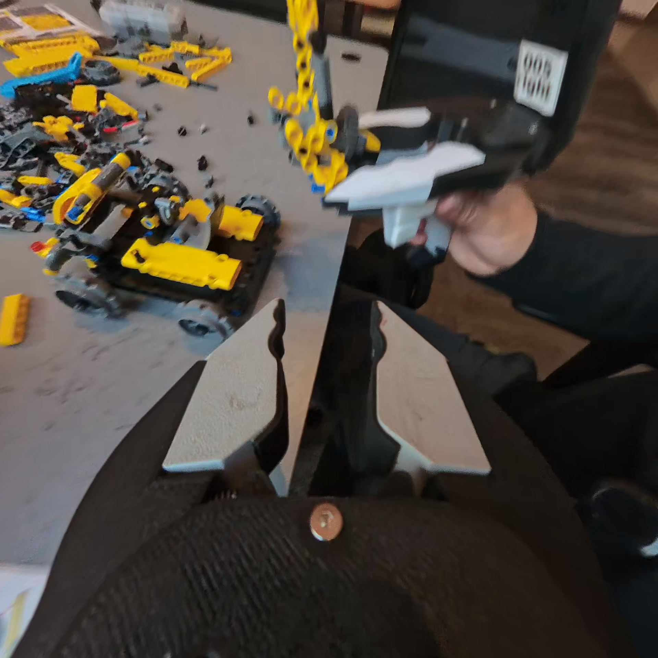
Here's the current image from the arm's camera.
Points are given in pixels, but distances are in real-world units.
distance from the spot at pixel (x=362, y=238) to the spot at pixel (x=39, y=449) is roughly 117.4 centimetres
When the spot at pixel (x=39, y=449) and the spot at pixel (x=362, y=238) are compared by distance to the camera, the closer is the spot at pixel (x=39, y=449).
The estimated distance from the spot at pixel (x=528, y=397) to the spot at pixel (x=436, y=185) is 24.0 centimetres.
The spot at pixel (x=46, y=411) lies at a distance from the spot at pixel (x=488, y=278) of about 36.2 centimetres.
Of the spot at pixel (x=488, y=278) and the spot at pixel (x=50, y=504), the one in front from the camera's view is the spot at pixel (x=50, y=504).
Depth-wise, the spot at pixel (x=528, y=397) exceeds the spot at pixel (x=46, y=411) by 11.3 centimetres.
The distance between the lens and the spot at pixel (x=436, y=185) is 16.1 centimetres.
